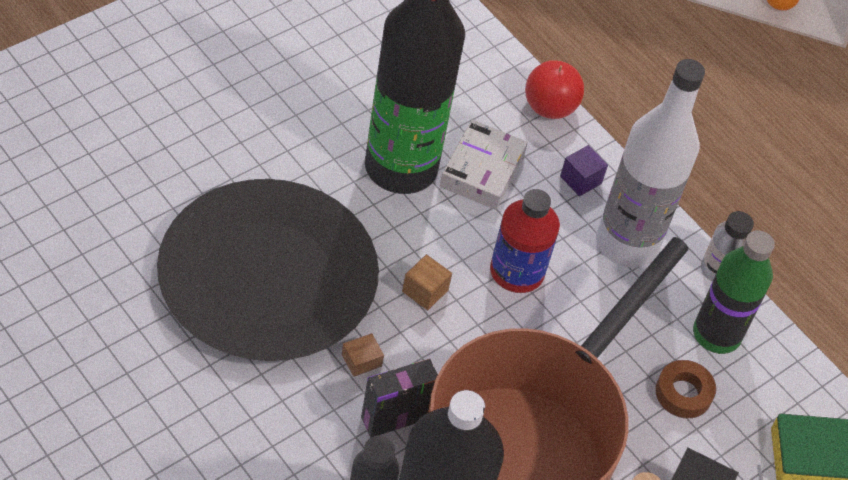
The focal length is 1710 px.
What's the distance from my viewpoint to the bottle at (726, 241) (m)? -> 1.92 m.
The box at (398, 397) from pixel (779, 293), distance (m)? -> 1.16 m.
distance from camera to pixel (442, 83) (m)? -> 1.85 m.
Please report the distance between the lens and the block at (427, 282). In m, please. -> 1.88 m.
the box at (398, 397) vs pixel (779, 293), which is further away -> Pixel (779, 293).
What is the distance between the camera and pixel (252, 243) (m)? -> 1.93 m.
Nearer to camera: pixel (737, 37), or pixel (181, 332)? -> Pixel (181, 332).
